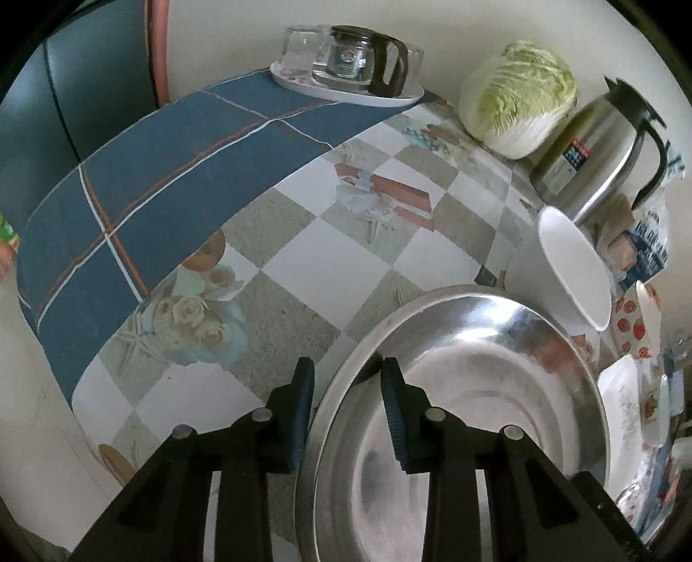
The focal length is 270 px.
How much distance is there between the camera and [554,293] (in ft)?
0.475

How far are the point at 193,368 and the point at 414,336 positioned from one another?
0.128 m

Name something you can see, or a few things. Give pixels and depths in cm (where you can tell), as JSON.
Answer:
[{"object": "steel thermos jug", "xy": [596, 143]}, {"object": "plain white bowl", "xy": [567, 268], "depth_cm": 20.2}, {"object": "cabbage", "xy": [519, 95]}, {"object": "round steel plate", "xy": [475, 389], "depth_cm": 14.9}, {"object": "glass pot", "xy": [355, 60]}]

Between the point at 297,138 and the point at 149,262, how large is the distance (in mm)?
188

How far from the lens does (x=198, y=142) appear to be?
8.58 inches

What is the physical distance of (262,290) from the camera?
16.2 cm

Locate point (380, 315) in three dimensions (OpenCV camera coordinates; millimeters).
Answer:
(23, 12, 169)

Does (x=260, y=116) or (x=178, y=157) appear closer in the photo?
(x=178, y=157)

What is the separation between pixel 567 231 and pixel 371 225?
0.197 metres

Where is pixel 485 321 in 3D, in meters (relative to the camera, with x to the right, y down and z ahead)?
(0.092, 0.016, 0.156)

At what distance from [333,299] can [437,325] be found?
66 mm

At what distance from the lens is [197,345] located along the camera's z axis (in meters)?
0.138

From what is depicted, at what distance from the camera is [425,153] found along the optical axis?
269 mm

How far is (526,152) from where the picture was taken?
284mm

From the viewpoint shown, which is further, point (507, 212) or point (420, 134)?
point (420, 134)

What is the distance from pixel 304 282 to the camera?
0.555ft

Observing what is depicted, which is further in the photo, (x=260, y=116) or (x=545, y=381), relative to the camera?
(x=260, y=116)

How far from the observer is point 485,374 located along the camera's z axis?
6.09 inches
